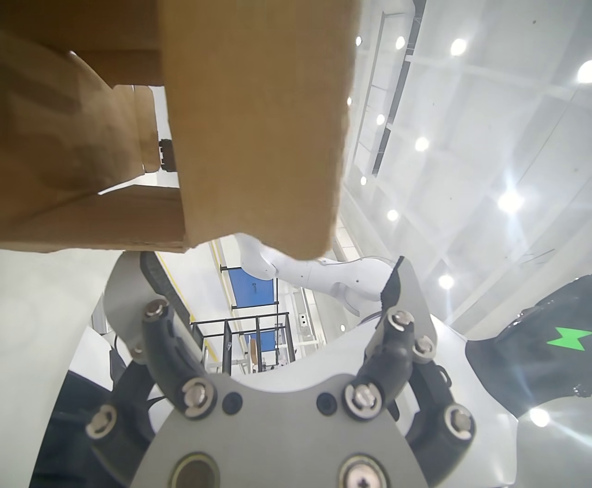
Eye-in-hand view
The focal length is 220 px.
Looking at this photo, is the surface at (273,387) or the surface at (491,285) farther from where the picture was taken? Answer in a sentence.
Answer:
The farther one is the surface at (491,285).
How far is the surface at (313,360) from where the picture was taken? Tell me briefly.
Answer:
Close to 0.41 meters.
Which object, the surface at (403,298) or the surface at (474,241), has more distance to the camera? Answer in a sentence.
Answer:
The surface at (474,241) is deeper.
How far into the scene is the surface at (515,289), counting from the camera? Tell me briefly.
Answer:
About 3.18 meters.
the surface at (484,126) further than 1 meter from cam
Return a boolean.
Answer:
true
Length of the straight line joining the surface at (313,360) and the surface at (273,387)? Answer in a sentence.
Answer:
My estimate is 0.09 meters.
